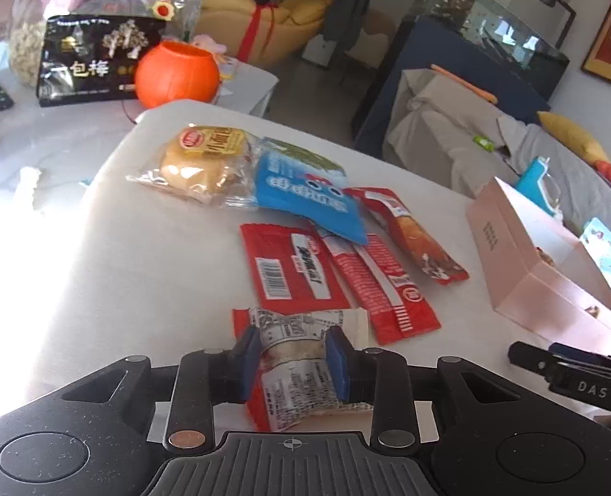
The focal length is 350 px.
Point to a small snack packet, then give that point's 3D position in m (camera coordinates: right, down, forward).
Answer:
(300, 393), at (-0.002, 0.061, 0.141)

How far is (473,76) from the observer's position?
1648 millimetres

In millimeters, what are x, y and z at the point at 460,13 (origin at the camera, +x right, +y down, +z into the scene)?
(913, -1354, 1586)

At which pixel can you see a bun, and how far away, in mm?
[205, 156], 231 mm

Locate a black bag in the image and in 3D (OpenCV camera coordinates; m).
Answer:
[96,61], at (-0.370, -0.335, 0.489)

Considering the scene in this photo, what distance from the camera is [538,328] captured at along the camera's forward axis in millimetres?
294

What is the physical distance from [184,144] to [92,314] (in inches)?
5.50

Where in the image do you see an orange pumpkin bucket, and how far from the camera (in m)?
[177, 76], 0.502 m

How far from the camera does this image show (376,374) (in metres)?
0.09

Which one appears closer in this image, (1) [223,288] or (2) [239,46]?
(1) [223,288]

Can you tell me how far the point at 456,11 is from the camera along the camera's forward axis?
62.09 inches

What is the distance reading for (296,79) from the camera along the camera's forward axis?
2.83 m

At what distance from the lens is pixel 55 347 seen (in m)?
0.13

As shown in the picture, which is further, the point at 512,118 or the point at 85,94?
the point at 512,118

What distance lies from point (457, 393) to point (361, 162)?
38.2cm

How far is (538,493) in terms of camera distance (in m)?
0.04

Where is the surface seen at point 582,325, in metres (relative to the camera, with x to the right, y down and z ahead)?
(0.290, 0.079, 0.280)

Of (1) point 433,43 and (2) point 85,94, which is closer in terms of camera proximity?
(2) point 85,94

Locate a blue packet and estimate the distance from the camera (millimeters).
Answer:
[309,194], 267 millimeters

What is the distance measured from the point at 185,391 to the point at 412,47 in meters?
2.00

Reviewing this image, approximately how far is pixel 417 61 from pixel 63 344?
6.553 ft

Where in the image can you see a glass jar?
(53,9)

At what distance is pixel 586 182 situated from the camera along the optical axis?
1.12m
